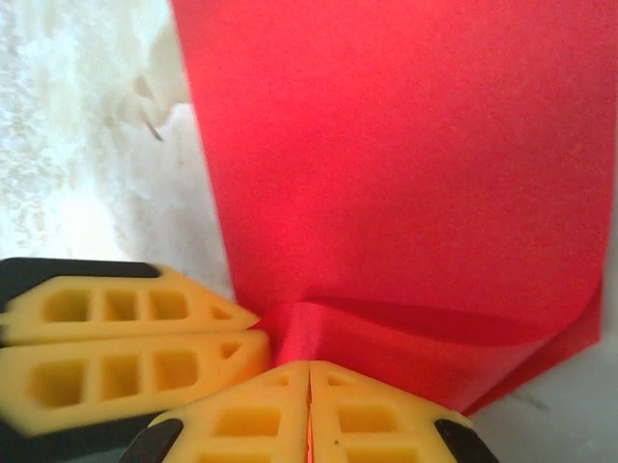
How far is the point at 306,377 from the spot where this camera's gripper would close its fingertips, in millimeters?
15

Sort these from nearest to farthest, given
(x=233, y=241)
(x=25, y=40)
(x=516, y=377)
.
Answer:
(x=516, y=377) → (x=233, y=241) → (x=25, y=40)

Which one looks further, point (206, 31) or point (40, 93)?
point (40, 93)

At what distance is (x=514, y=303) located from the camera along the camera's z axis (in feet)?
0.205

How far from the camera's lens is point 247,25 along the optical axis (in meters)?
0.092

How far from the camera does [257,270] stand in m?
0.108

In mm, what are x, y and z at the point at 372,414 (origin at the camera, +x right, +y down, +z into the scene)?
(12, 33, 71)

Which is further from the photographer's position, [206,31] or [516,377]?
[206,31]

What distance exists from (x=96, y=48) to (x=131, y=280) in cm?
11.1

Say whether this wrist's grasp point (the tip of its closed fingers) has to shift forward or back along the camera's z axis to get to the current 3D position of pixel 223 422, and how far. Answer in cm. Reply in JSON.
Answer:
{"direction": "back", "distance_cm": 2.6}

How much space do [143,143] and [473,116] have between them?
122mm

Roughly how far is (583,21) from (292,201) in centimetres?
6.3

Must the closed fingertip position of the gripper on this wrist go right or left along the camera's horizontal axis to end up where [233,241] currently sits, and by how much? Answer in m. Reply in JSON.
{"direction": "left", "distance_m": 0.024}

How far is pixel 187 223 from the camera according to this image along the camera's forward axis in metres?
0.132

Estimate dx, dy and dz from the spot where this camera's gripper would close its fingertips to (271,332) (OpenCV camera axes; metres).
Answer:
(-0.011, -0.009, 0.011)

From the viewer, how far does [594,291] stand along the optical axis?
0.055 metres

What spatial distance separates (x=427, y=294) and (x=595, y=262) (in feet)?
0.090

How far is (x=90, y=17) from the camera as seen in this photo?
15.2 cm

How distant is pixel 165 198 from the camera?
14.0 centimetres

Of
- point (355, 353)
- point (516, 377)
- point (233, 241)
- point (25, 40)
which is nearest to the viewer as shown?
point (516, 377)

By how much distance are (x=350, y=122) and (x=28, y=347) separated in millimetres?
81

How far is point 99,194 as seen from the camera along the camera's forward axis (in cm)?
18.5

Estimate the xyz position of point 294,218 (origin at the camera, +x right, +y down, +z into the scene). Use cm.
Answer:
(-0.4, -0.4, 9.3)

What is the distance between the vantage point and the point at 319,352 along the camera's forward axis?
0.092 m

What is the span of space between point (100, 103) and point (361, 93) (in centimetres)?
13.6

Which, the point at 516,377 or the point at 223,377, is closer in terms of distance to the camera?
the point at 516,377

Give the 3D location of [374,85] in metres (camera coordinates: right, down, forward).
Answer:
(0.012, -0.029, 0.072)
